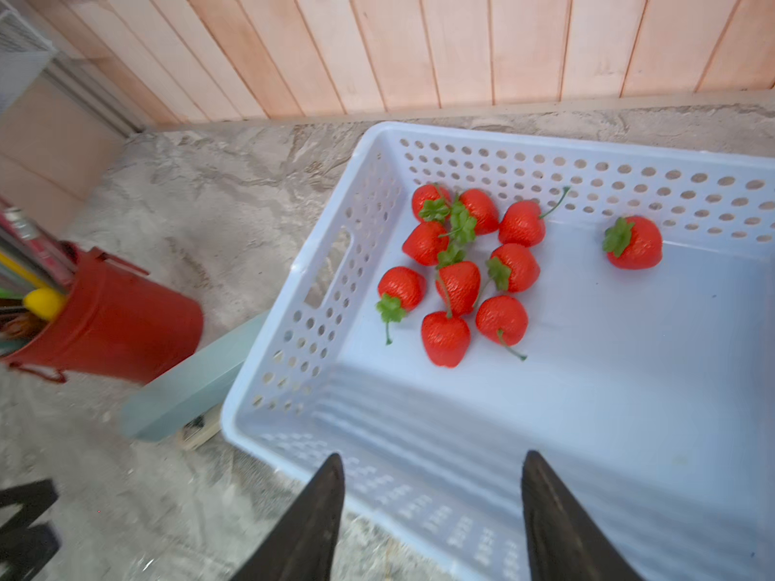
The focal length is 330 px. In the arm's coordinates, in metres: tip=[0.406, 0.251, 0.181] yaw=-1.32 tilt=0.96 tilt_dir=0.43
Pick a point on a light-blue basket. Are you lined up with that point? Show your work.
Light-blue basket: at (644, 403)
Going straight down, the gripper lands at: (493, 469)
Error right in the image ≈ 0.111 m
Error up in the image ≈ 0.041 m
Image right, in the arm's axes = (cos(yaw), sin(yaw)) = (cos(-1.32), sin(-1.32)) = (0.248, -0.969)
Image up, in the arm's axes = (-sin(yaw), cos(yaw)) = (0.969, 0.248)
Move = error right × image right + error up × image up = 0.111 × (0.248, -0.969) + 0.041 × (0.969, 0.248) = (0.067, -0.097) m
Target = tip + move = (0.406, 0.251) + (0.067, -0.097) = (0.473, 0.154) m
Length of the move = √(0.067² + (-0.097)²) = 0.118 m
Lined up (within 0.02 m)? 0.118 ≥ 0.02, so no
